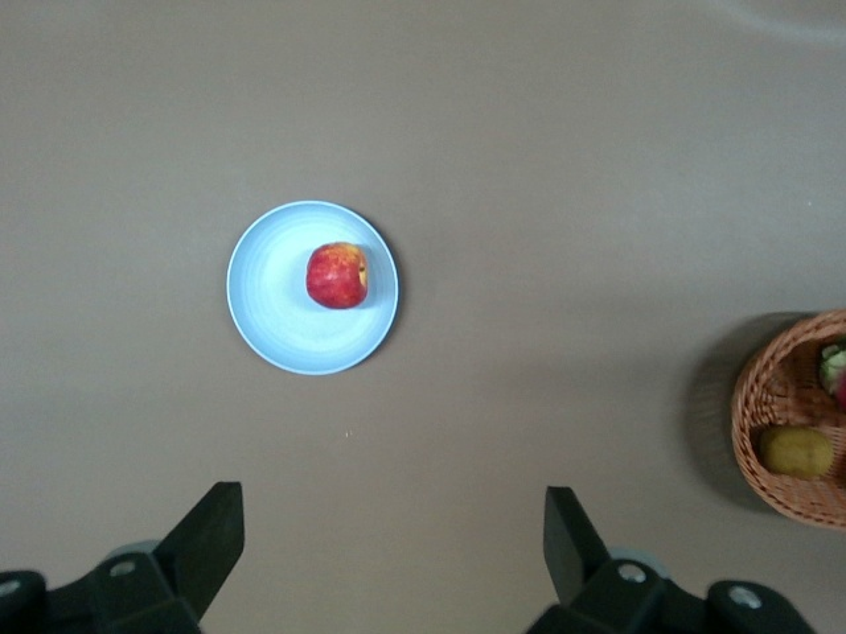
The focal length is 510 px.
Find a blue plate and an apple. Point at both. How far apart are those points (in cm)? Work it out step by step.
Blue plate: at (304, 337), depth ≈ 61.2 cm
Apple: at (336, 270), depth ≈ 53.4 cm
Gap in the image plane ≈ 8.9 cm
Depth gap = 61.2 − 53.4 = 7.8 cm
Straight-line distance = √(gap in the image plane² + depth gap²) = √(8.9² + 7.8²) = 11.8 cm
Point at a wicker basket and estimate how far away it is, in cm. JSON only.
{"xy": [776, 390], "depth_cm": 58.4}
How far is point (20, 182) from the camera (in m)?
0.61
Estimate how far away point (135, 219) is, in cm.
61.1
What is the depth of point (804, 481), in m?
0.59
